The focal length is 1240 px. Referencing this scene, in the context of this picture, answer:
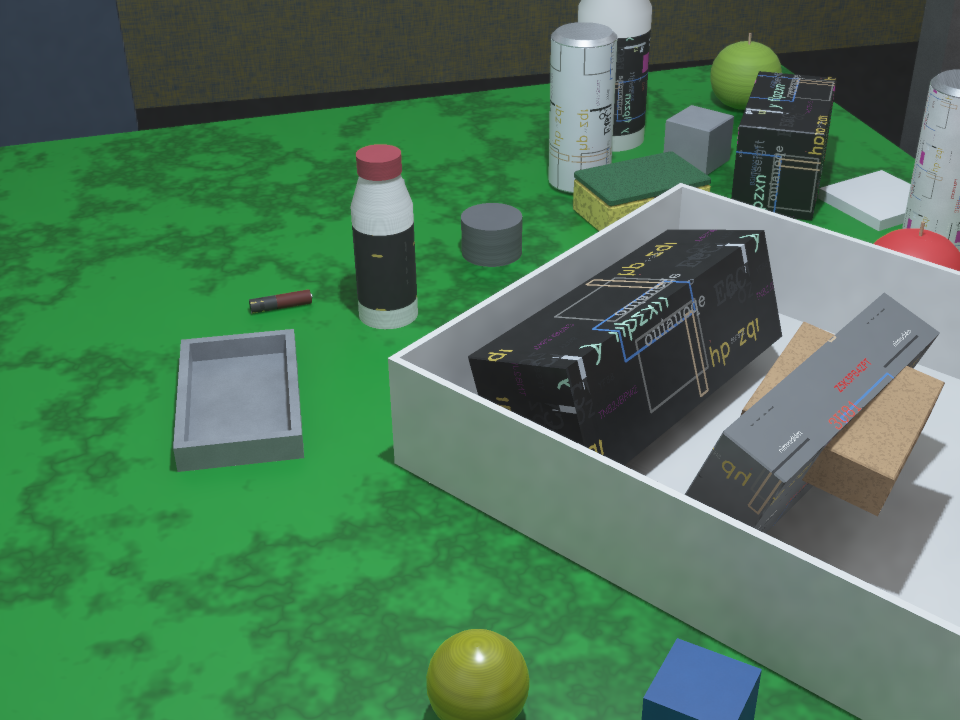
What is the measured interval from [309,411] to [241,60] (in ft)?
10.113

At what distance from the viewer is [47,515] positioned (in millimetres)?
705

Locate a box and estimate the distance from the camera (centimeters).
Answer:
(638,341), 69.5 centimeters

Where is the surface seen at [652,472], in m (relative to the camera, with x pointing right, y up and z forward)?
(0.101, -0.066, 0.725)

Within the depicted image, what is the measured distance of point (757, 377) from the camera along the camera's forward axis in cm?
80.7

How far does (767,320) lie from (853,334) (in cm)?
12.4

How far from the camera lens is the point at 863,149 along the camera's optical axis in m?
1.118

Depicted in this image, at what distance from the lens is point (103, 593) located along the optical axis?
65.1 cm

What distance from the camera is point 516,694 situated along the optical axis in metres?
0.549

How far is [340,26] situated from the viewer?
3673 millimetres

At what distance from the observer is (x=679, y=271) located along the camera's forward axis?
29.46 inches

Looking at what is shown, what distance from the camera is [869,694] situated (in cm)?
56.4

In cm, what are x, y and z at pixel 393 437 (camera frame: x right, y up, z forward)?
(-5.1, -4.6, 73.0)

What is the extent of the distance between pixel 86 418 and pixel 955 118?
0.631 metres

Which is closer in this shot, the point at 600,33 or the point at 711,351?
the point at 711,351

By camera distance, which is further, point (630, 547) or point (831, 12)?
point (831, 12)

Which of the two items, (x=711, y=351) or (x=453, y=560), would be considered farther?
(x=711, y=351)

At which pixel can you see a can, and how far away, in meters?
[581,100], 0.996 meters

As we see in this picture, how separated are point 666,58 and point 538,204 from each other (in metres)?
3.072
